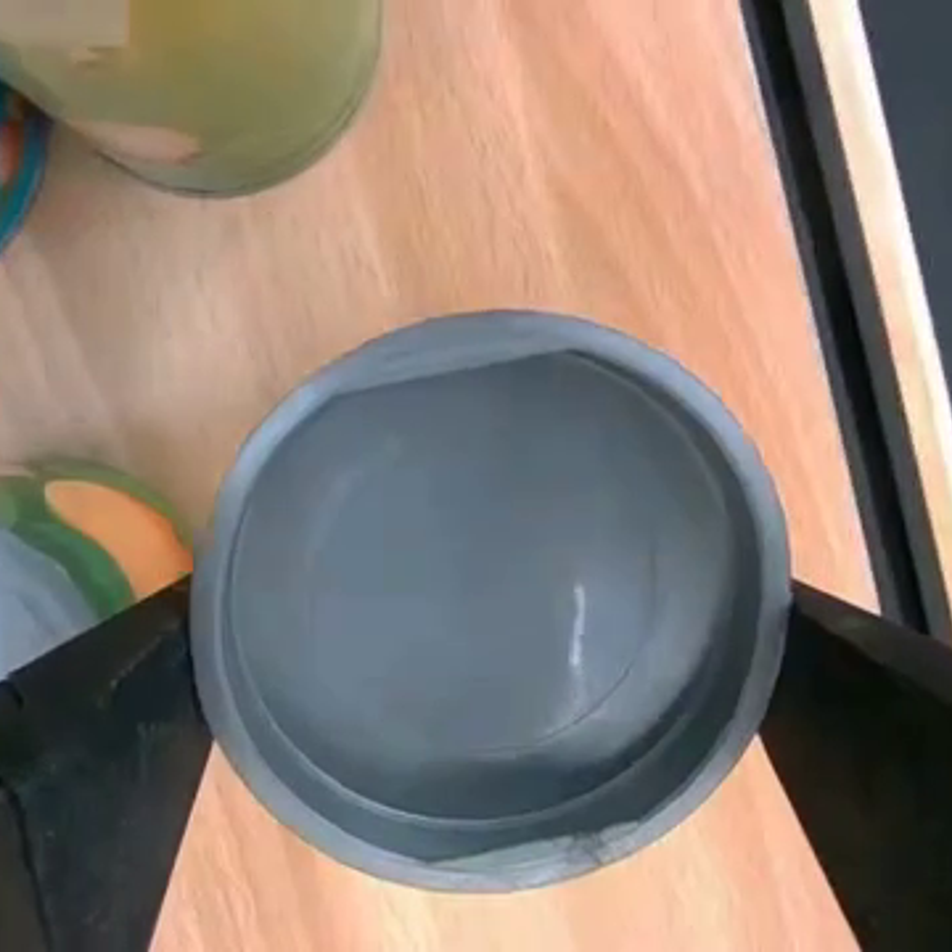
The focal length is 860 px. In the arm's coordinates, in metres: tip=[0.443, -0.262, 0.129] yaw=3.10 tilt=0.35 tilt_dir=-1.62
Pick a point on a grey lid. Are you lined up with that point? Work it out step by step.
Grey lid: pixel (493, 577)
Where the gripper would land: (508, 624)
Offset right in the image ≈ -0.002 m
Offset up in the image ≈ 0.007 m
Image right, in the arm's axes = (cos(yaw), sin(yaw)) = (cos(3.10), sin(3.10)) = (-0.999, 0.042)
Image up, in the arm's axes = (-sin(yaw), cos(yaw)) = (-0.042, -0.999)
Move = offset right · image right + offset up · image up = -0.002 · (-0.999, 0.042) + 0.007 · (-0.042, -0.999) = (0.002, -0.007) m
Target = tip + move = (0.443, -0.262) + (0.002, -0.007) = (0.445, -0.269) m
Distance to move = √(0.002² + (-0.007)²) = 0.007 m
Lined up (within 0.02 m)? 0.007 < 0.02, so yes
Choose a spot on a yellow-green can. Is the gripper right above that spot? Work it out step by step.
Yellow-green can: pixel (210, 88)
Where the gripper would land: (508, 624)
Offset right in the image ≈ -0.040 m
Offset up in the image ≈ 0.071 m
Image right, in the arm's axes = (cos(yaw), sin(yaw)) = (cos(3.10), sin(3.10)) = (-0.999, 0.042)
Image up, in the arm's axes = (-sin(yaw), cos(yaw)) = (-0.042, -0.999)
Move = offset right · image right + offset up · image up = -0.040 · (-0.999, 0.042) + 0.071 · (-0.042, -0.999) = (0.037, -0.073) m
Target = tip + move = (0.443, -0.262) + (0.037, -0.073) = (0.480, -0.335) m
Distance to move = √(0.037² + (-0.073)²) = 0.082 m
Lined up (within 0.02 m)? 0.082 ≥ 0.02, so no
